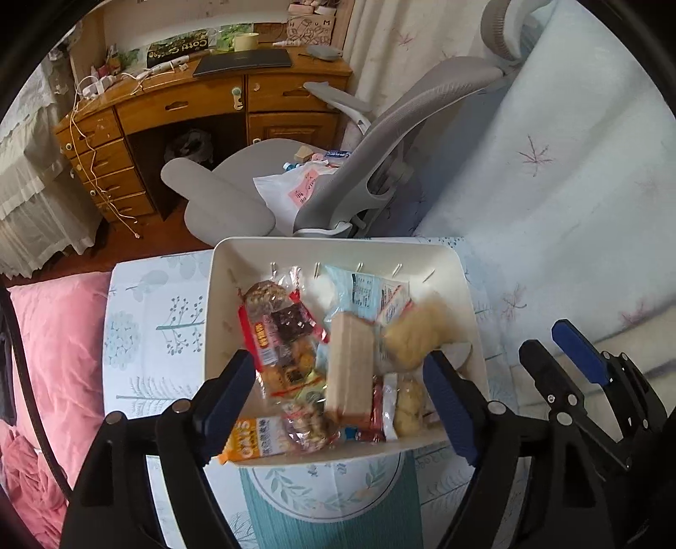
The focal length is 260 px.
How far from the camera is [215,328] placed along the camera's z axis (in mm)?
254

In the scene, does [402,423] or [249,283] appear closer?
[402,423]

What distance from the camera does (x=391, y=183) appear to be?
20.70 inches

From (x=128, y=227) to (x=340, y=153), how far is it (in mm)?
1131

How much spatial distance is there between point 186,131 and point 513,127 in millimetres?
1478

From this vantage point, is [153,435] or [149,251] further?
[149,251]

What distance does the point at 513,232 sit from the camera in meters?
0.366

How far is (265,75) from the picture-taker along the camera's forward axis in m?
0.594

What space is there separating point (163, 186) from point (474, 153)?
131.9 centimetres

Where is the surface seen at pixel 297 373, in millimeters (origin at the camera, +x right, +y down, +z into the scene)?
(-44, 94, 275)

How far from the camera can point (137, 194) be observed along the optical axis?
86.5 cm

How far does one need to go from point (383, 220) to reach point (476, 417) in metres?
0.678

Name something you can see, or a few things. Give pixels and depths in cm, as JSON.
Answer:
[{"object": "white bin", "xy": [338, 246], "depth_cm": 31.4}, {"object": "grey chair", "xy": [381, 138], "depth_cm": 23.6}, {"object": "red-edged bag", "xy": [279, 333], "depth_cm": 28.0}, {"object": "wooden desk", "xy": [182, 105], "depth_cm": 59.6}, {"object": "pale blue packet", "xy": [363, 292], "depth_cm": 32.8}, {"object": "tan packet", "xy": [347, 362], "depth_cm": 26.8}]

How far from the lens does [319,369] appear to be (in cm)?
27.2

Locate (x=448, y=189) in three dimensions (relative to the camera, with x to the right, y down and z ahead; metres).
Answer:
(0.201, -0.177, 0.416)

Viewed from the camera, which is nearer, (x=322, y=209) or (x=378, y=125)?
(x=378, y=125)

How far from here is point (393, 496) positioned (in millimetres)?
265

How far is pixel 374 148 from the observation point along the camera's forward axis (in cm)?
25.6
